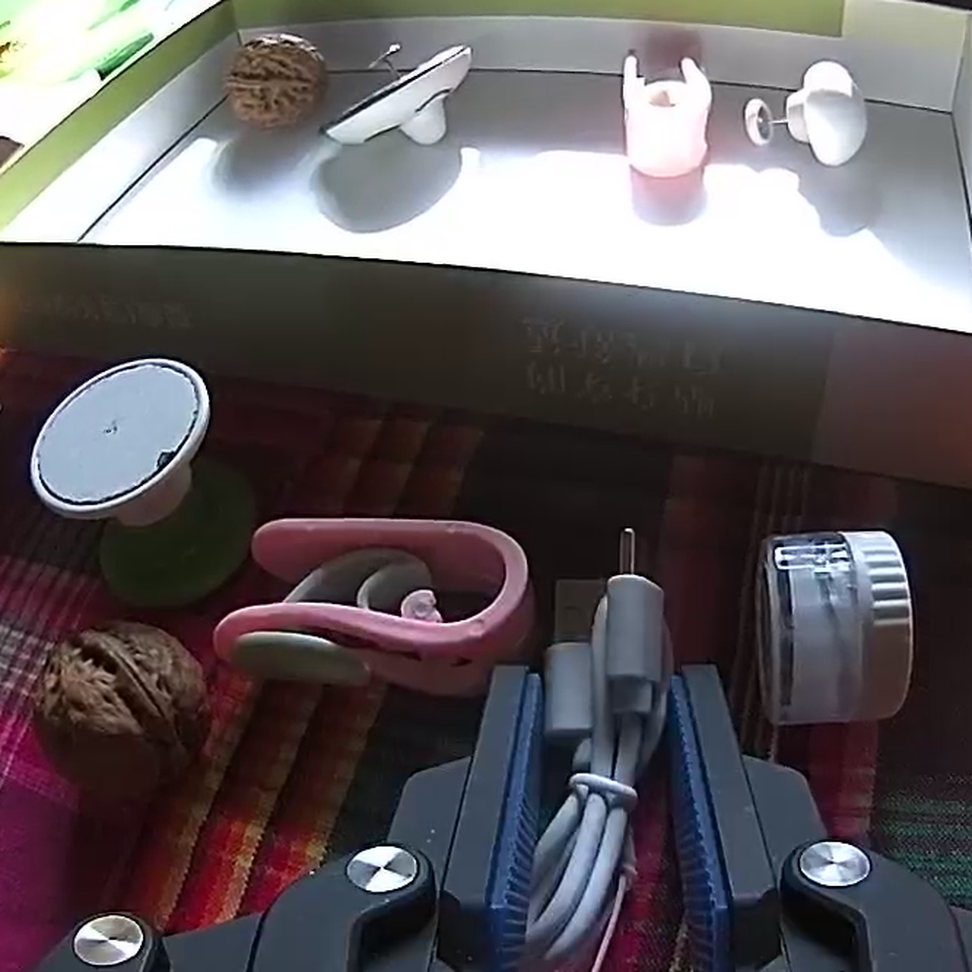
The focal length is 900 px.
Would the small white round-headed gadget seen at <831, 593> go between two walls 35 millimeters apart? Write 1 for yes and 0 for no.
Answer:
1
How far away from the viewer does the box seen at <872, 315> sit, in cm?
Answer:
It's about 12.8 centimeters away.
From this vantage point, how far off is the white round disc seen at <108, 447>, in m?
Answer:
Approximately 0.131 meters.
